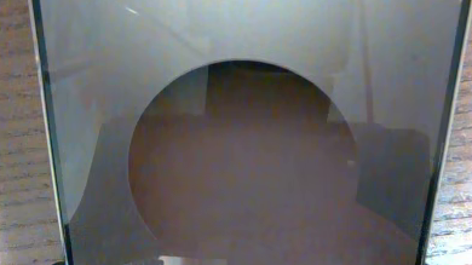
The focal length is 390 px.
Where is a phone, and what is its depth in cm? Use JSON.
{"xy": [249, 50], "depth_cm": 7.6}
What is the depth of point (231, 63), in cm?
7.7
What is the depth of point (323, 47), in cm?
7.6
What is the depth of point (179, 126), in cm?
8.1
